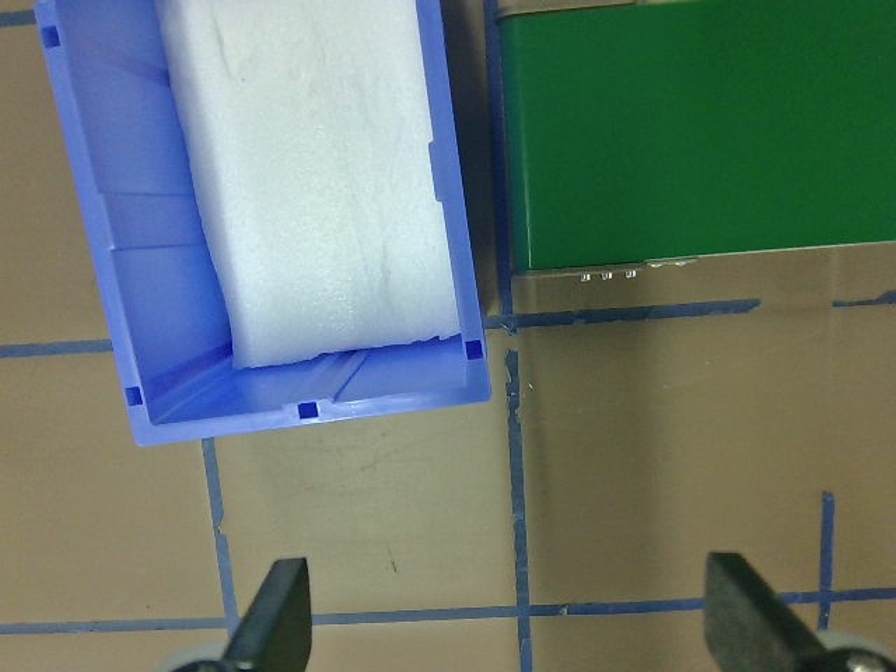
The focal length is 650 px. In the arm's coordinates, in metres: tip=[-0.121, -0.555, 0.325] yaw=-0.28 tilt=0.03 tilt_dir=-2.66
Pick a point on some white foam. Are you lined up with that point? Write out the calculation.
White foam: at (303, 105)
Where the gripper would land: (486, 395)
Offset right in the image ≈ -0.117 m
Offset up in the image ≈ 0.175 m
Image right, in the arm's axes = (cos(yaw), sin(yaw)) = (cos(-0.28), sin(-0.28)) = (0.961, -0.276)
Image up, in the arm's axes = (-sin(yaw), cos(yaw)) = (0.276, 0.961)
Move = offset right × image right + offset up × image up = -0.117 × (0.961, -0.276) + 0.175 × (0.276, 0.961) = (-0.064, 0.200) m
Target = tip + move = (-0.121, -0.555) + (-0.064, 0.200) = (-0.185, -0.355) m
Length of the move = √((-0.064)² + 0.200²) = 0.210 m
Lined up (within 0.02 m)? 0.210 ≥ 0.02, so no
